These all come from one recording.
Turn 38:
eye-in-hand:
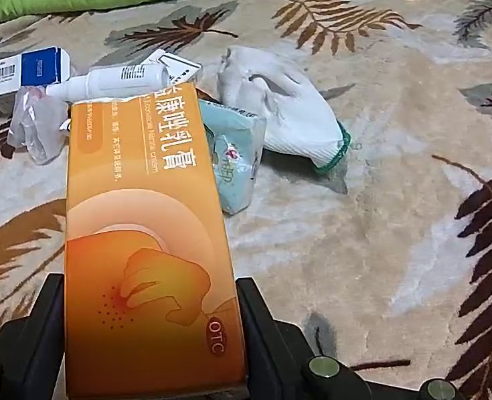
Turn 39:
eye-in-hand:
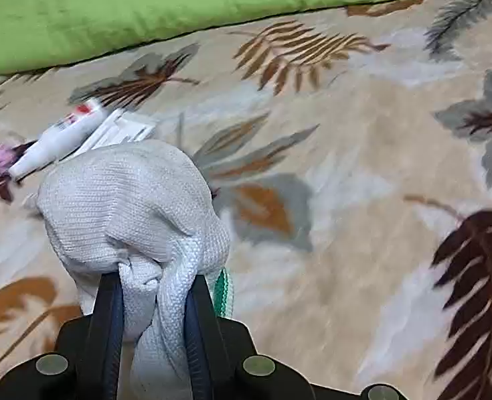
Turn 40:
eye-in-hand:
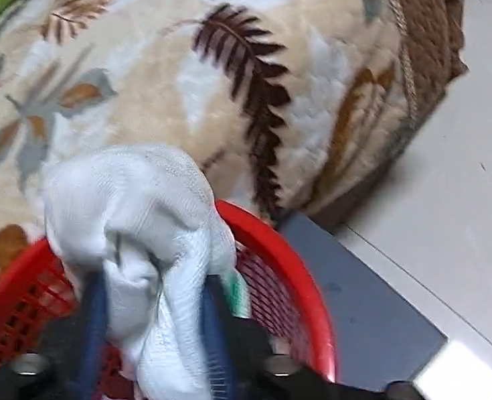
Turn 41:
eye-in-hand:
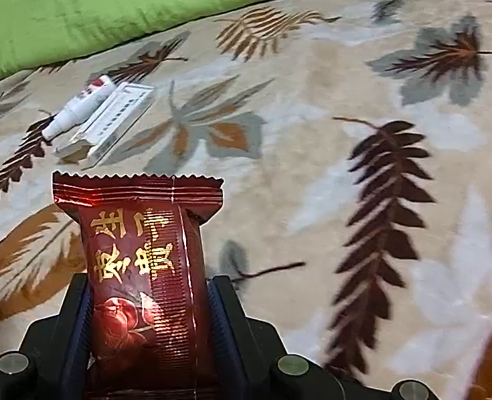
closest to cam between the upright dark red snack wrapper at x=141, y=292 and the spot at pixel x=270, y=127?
the upright dark red snack wrapper at x=141, y=292
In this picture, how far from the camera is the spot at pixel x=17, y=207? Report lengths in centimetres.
35.1 centimeters
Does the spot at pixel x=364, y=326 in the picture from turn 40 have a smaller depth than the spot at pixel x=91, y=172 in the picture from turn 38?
no
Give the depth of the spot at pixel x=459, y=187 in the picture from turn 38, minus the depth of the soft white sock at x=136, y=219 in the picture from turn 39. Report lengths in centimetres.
11.3 centimeters
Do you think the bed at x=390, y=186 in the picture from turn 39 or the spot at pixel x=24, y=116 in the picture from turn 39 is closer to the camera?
the bed at x=390, y=186 in the picture from turn 39
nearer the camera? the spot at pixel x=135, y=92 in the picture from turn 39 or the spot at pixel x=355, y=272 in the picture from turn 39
the spot at pixel x=355, y=272 in the picture from turn 39
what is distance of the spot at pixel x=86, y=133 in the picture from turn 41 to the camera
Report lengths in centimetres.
38.9 centimeters
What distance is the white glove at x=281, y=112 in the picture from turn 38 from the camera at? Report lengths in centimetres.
24.5 centimeters
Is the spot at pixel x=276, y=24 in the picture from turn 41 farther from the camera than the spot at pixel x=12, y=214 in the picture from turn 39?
yes
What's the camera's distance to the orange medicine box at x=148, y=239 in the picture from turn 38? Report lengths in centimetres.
11.1 centimeters
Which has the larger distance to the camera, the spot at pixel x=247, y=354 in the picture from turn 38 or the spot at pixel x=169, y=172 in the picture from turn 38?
the spot at pixel x=169, y=172 in the picture from turn 38
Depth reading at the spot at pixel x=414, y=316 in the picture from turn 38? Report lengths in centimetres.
17.9 centimeters
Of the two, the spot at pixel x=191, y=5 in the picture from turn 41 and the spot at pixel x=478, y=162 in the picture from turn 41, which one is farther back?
the spot at pixel x=191, y=5 in the picture from turn 41
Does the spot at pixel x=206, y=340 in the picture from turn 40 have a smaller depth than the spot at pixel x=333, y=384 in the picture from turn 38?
no
